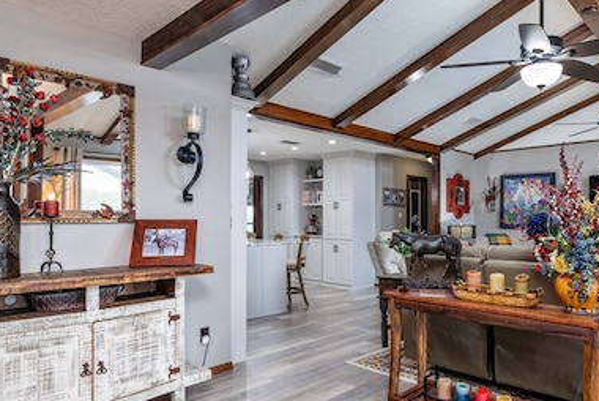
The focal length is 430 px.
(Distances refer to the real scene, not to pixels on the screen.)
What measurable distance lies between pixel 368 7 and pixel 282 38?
0.85 m

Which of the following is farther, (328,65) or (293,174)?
(293,174)

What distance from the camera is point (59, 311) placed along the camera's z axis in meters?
2.59

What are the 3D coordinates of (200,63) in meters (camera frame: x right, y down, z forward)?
(-0.73, -1.05, 3.56)

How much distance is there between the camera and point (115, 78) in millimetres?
3184

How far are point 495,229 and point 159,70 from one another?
719cm

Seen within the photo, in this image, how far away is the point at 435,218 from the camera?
7.96 metres

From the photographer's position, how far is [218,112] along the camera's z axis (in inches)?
143

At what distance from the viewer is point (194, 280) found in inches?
136

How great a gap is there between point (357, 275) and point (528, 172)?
3.91 m

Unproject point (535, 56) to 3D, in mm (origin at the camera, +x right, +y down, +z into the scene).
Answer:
(1683, -1029, 2870)

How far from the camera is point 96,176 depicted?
3085 millimetres

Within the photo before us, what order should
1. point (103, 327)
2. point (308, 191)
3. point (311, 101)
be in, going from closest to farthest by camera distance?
point (103, 327) → point (311, 101) → point (308, 191)

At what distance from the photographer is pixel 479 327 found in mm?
2905

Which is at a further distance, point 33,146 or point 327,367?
point 327,367

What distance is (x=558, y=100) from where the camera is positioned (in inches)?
251

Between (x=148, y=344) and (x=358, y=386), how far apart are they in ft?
4.81

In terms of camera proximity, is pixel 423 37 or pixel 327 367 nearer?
pixel 327 367

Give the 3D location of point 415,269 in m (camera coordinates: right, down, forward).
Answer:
(0.96, 0.56, 3.37)

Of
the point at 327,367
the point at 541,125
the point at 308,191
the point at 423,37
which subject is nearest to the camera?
the point at 327,367

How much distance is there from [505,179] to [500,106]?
2.27 m

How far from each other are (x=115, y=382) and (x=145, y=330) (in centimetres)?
32

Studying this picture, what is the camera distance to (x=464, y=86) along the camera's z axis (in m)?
5.53
